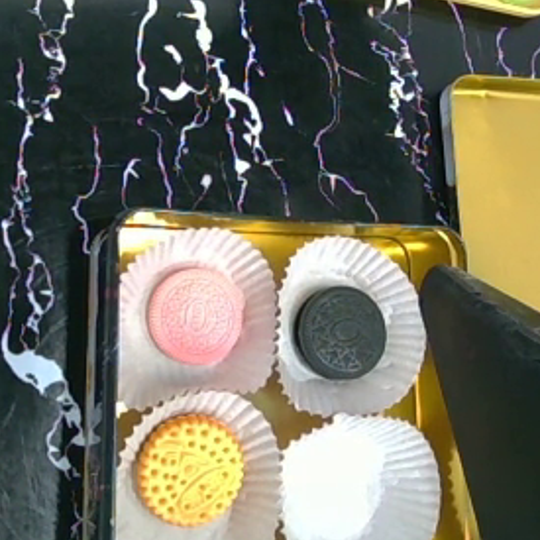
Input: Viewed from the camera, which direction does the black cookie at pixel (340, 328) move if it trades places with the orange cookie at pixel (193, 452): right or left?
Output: Left
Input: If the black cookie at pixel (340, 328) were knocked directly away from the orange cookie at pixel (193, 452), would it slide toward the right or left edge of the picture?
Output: Right
